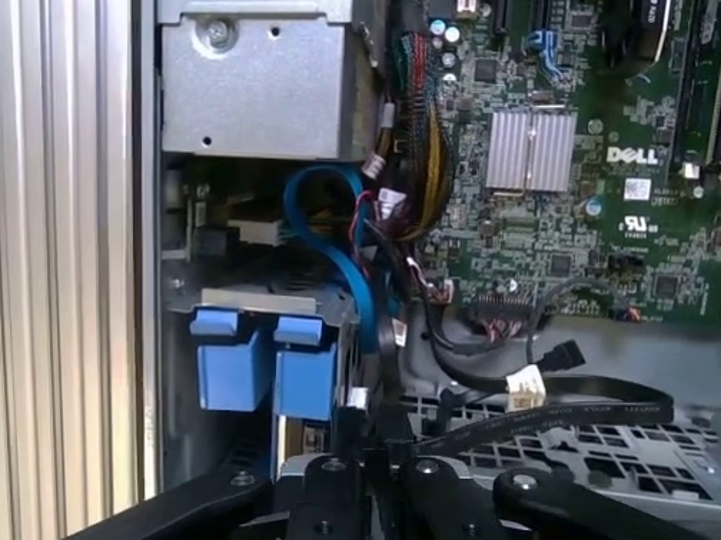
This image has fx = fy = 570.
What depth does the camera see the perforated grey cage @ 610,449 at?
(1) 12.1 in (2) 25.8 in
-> (1)
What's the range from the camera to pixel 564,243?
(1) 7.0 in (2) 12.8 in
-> (2)
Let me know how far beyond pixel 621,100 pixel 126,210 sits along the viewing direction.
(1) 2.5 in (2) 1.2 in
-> (1)
